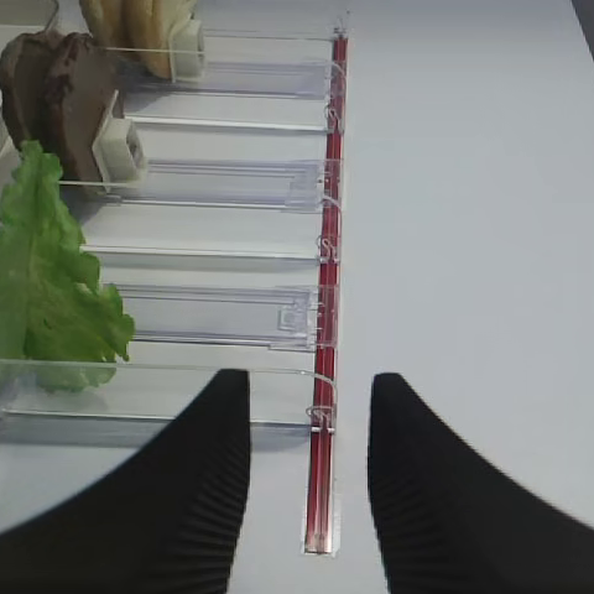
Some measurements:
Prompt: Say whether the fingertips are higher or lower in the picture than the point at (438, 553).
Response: higher

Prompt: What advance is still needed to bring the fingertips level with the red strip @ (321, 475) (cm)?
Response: 12.4

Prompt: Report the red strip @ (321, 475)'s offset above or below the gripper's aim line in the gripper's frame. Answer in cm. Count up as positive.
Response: -12.2

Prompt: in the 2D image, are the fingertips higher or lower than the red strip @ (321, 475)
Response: higher

